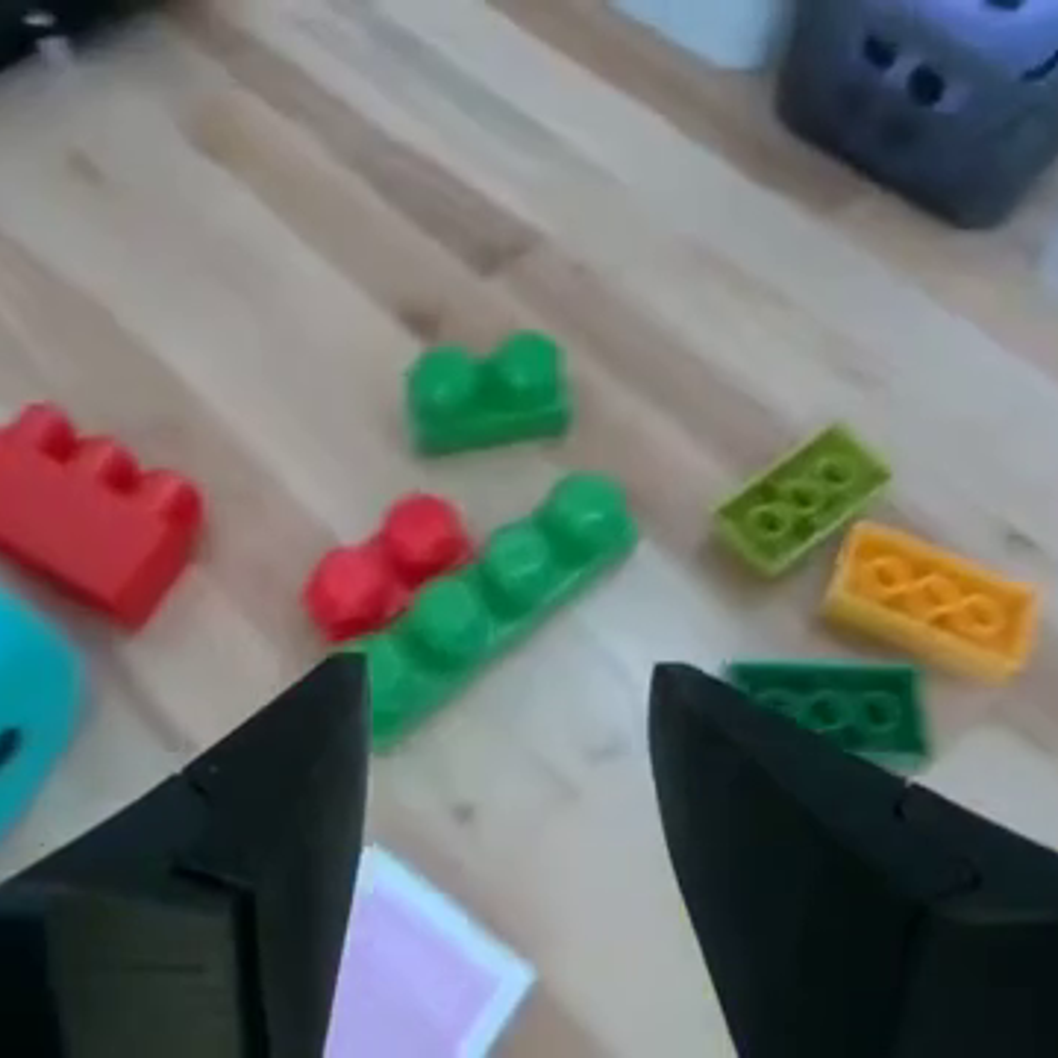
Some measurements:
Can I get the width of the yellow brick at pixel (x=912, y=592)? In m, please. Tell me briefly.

The yellow brick at pixel (x=912, y=592): about 0.037m.

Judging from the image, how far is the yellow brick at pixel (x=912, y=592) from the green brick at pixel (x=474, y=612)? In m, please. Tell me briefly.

Roughly 0.153m in a straight line.

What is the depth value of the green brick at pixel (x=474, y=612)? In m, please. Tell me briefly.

Its depth is about 0.324m.

